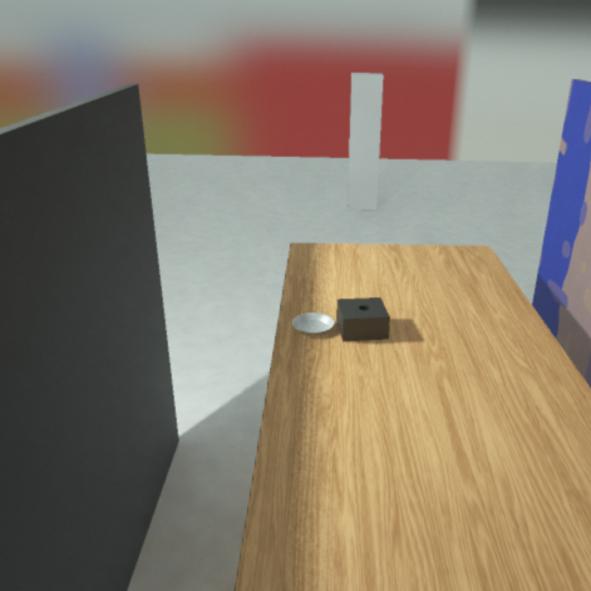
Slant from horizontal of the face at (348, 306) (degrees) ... 1 degree
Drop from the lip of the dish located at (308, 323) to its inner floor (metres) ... 0.012 m
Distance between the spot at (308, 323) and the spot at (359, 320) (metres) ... 0.121 m
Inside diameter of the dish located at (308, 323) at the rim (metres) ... 0.077 m
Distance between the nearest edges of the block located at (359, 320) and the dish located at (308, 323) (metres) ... 0.009 m
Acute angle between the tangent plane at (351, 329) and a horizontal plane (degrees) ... 90 degrees
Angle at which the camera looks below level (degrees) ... 25 degrees
